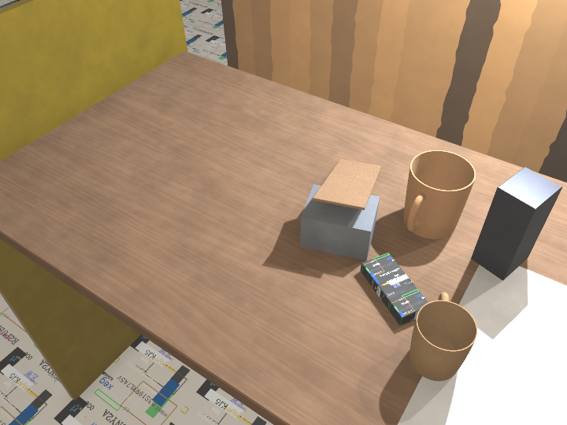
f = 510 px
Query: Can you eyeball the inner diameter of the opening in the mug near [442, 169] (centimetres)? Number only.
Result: 9.1
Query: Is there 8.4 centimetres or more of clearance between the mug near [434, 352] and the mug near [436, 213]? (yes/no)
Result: Yes
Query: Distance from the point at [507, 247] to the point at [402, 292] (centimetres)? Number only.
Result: 15.7
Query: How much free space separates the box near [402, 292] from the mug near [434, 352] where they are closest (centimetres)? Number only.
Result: 1.3
